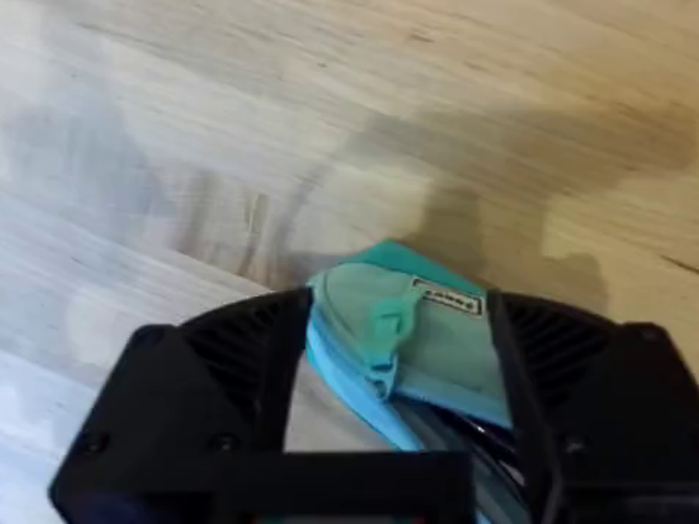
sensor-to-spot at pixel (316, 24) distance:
26.7 centimetres.
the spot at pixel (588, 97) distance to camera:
25.1 centimetres.
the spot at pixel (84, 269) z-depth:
30.4 centimetres.
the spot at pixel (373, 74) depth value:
26.6 centimetres.
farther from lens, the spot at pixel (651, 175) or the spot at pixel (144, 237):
The spot at pixel (144, 237).
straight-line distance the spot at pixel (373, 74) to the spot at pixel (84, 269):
18.7 centimetres.
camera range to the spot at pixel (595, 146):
25.3 centimetres.
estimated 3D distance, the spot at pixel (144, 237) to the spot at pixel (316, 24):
14.3 centimetres.
